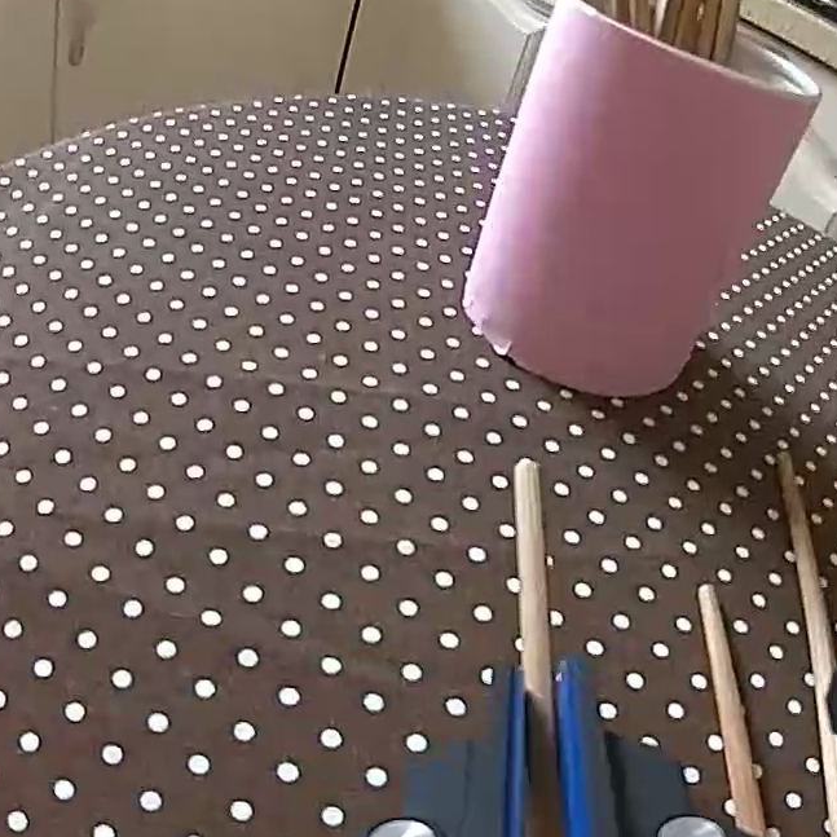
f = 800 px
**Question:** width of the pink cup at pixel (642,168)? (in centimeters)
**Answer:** I'd say 7.7 centimeters.

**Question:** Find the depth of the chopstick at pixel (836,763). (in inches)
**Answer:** Somewhere near 7.1 inches.

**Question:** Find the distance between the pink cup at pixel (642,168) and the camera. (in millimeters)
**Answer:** Its depth is about 197 millimeters.

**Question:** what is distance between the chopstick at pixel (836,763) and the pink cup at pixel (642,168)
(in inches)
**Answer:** I'd say 6.4 inches.

